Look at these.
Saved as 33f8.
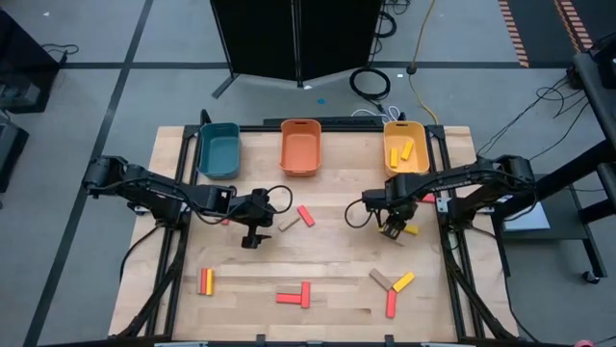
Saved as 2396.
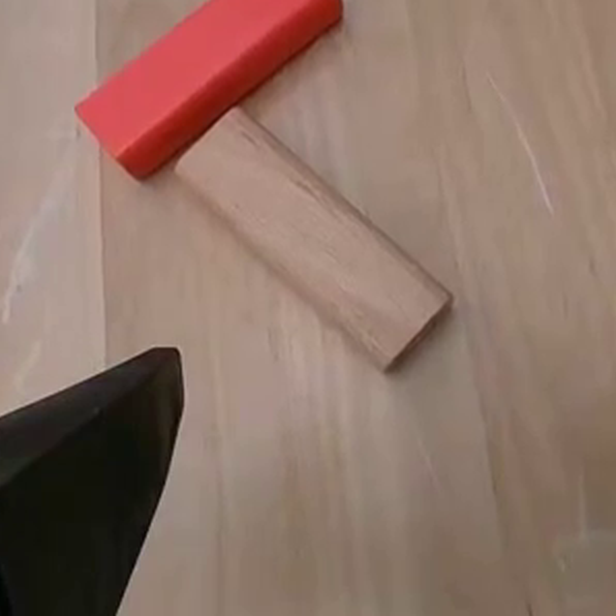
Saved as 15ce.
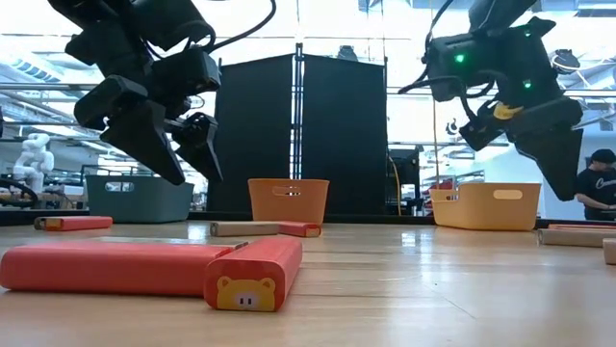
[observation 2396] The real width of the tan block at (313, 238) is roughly 0.026 metres.
